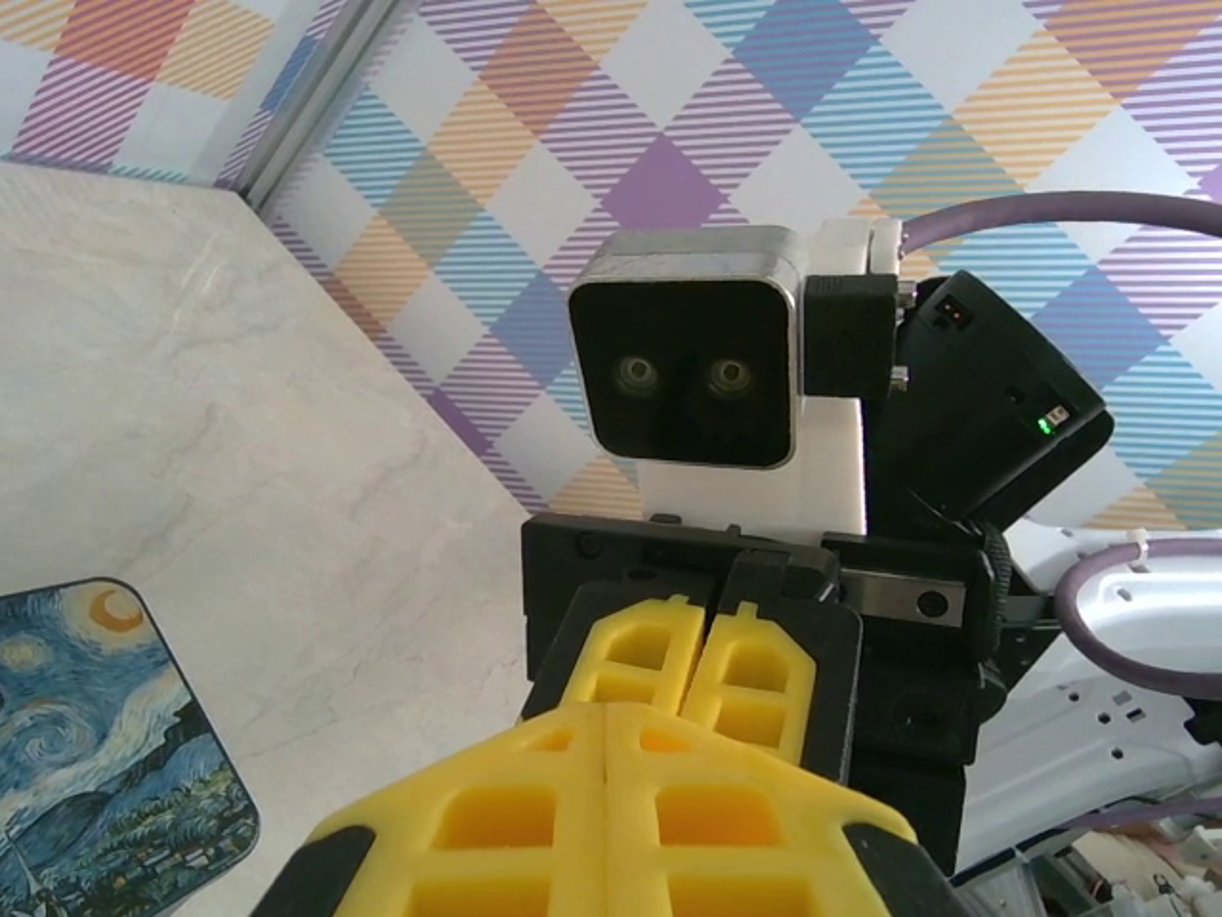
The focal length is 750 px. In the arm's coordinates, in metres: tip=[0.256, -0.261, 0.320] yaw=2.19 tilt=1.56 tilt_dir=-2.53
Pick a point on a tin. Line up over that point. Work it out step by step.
Tin: pixel (96, 765)
Spot straight below the gripper: below the image
Offset right in the image ≈ -0.043 m
Offset up in the image ≈ 0.118 m
Image right, in the arm's axes = (cos(yaw), sin(yaw)) = (cos(2.19), sin(2.19)) = (-0.580, 0.814)
Image up, in the arm's axes = (-sin(yaw), cos(yaw)) = (-0.814, -0.580)
Move = offset right × image right + offset up × image up = -0.043 × (-0.580, 0.814) + 0.118 × (-0.814, -0.580) = (-0.071, -0.103) m
Goal = tip + move = (0.256, -0.261) + (-0.071, -0.103) = (0.185, -0.364) m
Length of the move = √((-0.071)² + (-0.103)²) = 0.125 m
Lined up before moving (within 0.02 m)? 0.125 ≥ 0.02, so no
